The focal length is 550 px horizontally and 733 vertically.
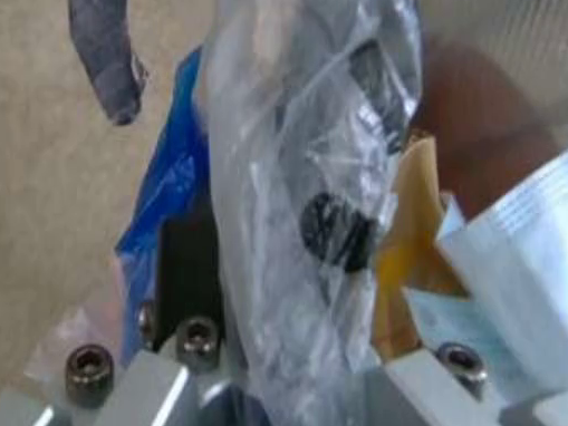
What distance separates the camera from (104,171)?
1.711 feet

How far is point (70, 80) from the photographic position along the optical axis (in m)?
0.538

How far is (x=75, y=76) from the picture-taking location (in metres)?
0.541

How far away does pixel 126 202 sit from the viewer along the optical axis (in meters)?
0.521

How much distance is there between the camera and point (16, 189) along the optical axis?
466 mm

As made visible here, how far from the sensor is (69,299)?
1.501 feet

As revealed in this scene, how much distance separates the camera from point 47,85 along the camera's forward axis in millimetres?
522

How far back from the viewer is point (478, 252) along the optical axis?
17.2 cm

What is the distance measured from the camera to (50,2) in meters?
0.560

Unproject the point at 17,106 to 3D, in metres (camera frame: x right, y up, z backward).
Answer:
(-0.260, 0.079, -0.496)
